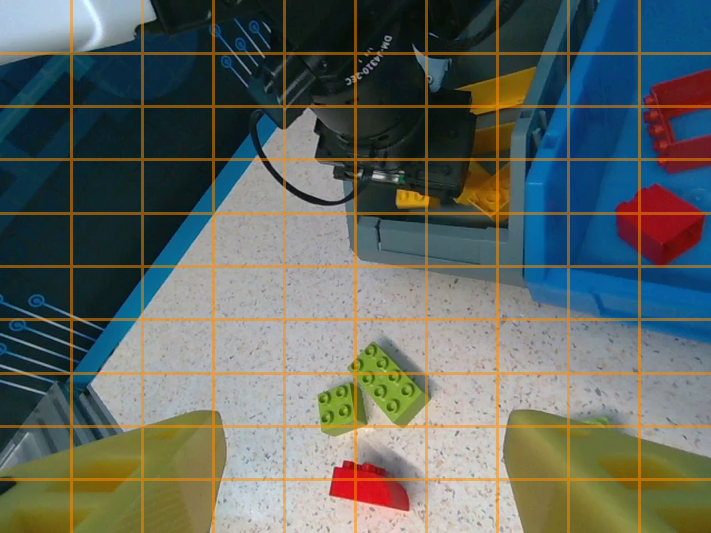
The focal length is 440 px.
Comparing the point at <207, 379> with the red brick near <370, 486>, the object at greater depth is the point at <207, 379>.
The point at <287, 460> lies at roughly 14.3 in from the camera.
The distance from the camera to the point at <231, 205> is 23.9 in.
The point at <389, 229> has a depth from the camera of 14.0 in.
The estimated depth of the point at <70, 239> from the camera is 22.4 in.
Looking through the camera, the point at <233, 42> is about 25.6 in away.
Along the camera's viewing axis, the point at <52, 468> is 2.6 in out.
